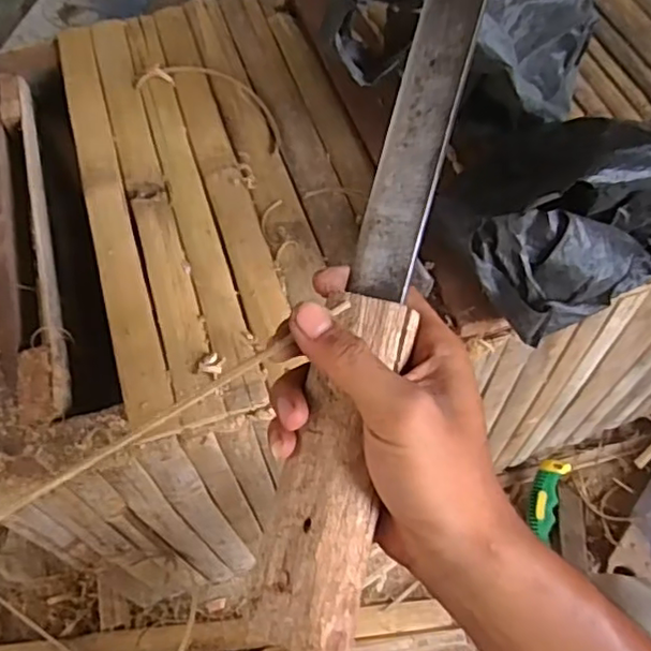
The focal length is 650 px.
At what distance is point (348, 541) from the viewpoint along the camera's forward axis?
0.270m

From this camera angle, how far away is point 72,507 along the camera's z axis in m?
0.486

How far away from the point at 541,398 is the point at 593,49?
1.168 feet

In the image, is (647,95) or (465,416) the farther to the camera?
(647,95)

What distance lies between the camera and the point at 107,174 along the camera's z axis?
57.6 centimetres

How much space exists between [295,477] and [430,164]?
5.91 inches

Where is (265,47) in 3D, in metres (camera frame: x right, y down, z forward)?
(-0.059, -0.278, 0.660)

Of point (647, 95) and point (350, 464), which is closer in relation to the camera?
point (350, 464)

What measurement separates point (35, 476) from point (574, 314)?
38.4cm

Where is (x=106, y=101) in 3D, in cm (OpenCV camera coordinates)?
(-20.4, -21.0, 62.3)

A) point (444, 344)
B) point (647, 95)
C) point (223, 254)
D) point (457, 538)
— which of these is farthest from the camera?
point (647, 95)

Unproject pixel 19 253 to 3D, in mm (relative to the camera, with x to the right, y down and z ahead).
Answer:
(-253, -59, 555)

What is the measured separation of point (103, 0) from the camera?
1419 mm

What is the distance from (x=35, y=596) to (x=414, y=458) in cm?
71.8

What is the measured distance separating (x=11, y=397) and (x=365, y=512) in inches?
12.39

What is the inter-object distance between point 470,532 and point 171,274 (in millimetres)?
338

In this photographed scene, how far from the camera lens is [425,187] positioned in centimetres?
29.2

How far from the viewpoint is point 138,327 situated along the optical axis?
49.4 centimetres

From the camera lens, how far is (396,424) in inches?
9.92

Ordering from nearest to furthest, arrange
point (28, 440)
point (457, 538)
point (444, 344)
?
point (457, 538) → point (444, 344) → point (28, 440)

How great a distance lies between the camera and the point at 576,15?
0.471 m

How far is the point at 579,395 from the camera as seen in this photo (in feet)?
2.214
